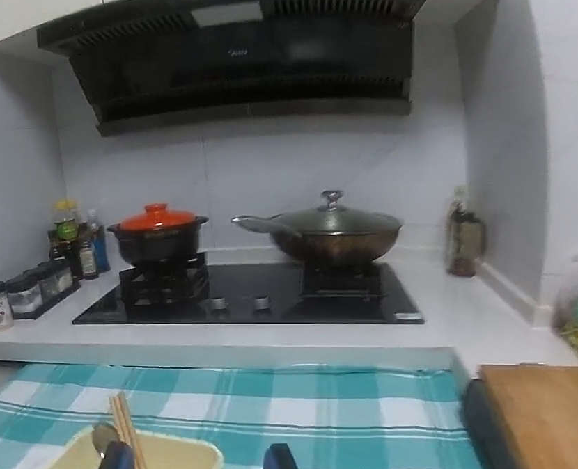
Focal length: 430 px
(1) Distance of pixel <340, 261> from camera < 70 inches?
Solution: yes
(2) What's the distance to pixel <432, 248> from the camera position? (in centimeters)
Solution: roughly 128.1 centimeters
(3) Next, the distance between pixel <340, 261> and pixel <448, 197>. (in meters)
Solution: roughly 0.530 meters
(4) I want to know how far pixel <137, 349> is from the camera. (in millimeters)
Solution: roughly 749 millimeters
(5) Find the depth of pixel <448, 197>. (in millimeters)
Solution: roughly 1247 millimeters
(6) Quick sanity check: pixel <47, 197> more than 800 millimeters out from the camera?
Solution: yes
